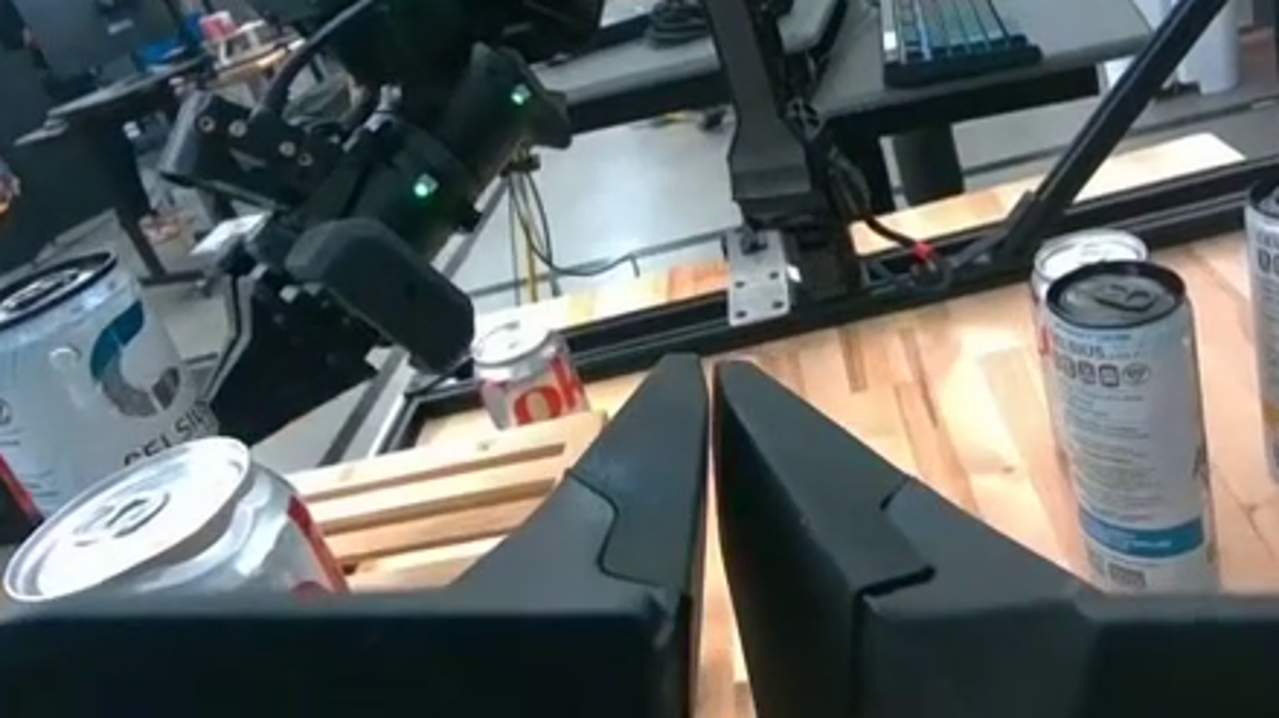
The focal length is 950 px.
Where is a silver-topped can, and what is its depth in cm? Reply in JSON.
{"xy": [190, 527], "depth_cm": 20.0}
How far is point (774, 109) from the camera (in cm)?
66.6
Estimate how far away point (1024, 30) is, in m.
1.046
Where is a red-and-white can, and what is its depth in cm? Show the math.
Position in the image: (533, 388)
Endpoints: (480, 383), (571, 361)
Apparent size = sqrt((571 - 480)**2 + (383 - 361)**2) = 94 px
Physical size ~ 6.1 cm
Distance = focal length * physical size / apparent size = 950 * 6.1 / 94 = 61.6 cm
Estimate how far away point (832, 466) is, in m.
0.076
